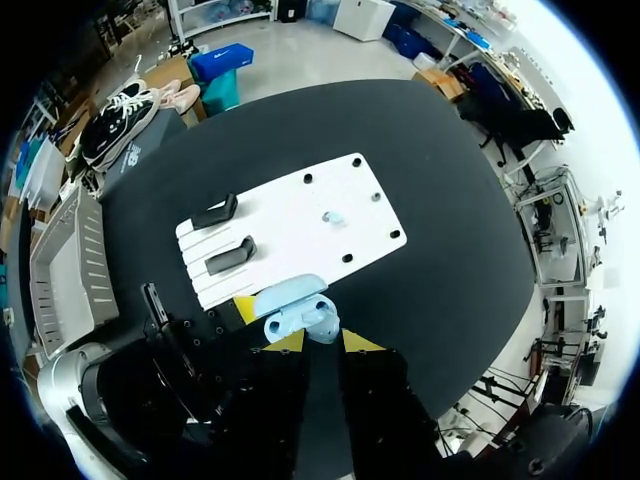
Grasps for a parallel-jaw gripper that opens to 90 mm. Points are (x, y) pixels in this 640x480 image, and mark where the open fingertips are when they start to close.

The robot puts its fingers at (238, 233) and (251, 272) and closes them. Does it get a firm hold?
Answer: Yes

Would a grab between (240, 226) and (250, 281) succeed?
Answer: Yes

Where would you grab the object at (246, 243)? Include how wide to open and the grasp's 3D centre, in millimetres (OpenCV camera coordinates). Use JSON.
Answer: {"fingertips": [[228, 244], [241, 274]], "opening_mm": 42, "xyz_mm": [-111, 10, 243]}

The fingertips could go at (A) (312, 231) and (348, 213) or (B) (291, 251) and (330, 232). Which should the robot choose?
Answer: A

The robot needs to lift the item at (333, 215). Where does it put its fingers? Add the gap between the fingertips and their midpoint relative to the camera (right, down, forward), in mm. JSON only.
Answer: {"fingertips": [[316, 237], [342, 207]], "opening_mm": 55, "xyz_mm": [7, -38, 271]}

